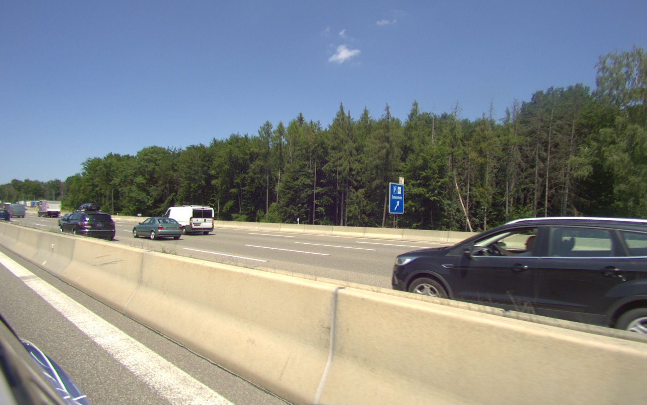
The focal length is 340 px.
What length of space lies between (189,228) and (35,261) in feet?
33.3

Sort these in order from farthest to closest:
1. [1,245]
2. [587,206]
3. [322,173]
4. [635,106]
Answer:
[322,173]
[587,206]
[635,106]
[1,245]

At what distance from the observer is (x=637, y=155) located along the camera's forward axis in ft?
104

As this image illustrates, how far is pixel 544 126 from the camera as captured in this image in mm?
51993

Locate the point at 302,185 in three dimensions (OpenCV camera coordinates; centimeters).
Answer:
(-328, -306, 6701)

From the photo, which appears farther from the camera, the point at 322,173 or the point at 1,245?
the point at 322,173

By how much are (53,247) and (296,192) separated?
60.2 meters

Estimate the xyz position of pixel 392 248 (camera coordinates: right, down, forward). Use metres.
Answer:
(4.15, 2.58, 18.78)

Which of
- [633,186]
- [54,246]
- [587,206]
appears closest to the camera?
[54,246]

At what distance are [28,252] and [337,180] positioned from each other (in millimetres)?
63554

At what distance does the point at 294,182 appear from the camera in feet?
225

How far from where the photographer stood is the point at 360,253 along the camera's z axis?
1602 cm

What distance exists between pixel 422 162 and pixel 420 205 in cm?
614

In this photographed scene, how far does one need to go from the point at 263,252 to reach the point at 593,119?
4306 cm

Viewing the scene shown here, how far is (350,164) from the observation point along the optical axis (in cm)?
6680

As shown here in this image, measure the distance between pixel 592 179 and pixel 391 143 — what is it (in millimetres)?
26366

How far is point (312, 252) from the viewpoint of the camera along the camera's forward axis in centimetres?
1551

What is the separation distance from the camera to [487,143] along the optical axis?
4688 cm

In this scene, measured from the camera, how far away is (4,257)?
10.2m

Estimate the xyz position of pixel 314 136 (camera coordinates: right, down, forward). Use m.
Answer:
(-0.90, -12.97, 69.21)

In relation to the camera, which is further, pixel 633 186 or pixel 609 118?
pixel 609 118

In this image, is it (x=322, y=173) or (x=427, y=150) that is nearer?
(x=427, y=150)

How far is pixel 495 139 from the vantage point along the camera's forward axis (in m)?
46.3
